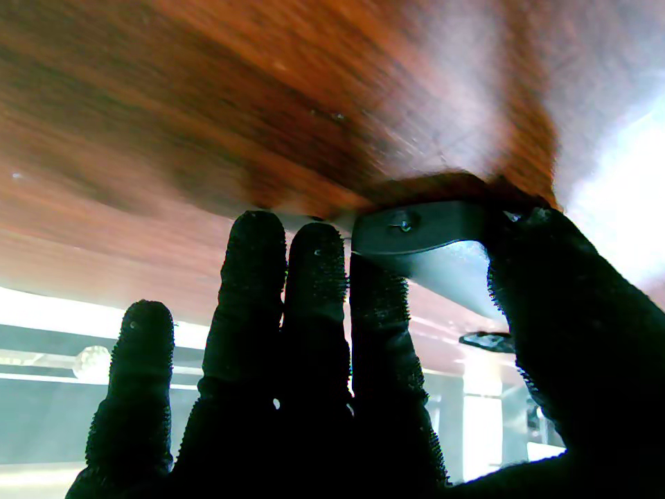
How far away does the surface at (x=140, y=177) sit from the point where this was shot? The camera is 10.2 cm from the surface at (x=140, y=177).
What's the camera's distance to the surface at (x=326, y=213)? Approximately 10.9 cm.
Please estimate how far the surface at (x=326, y=213) lies from the surface at (x=140, y=177). They're about 5.3 cm apart.
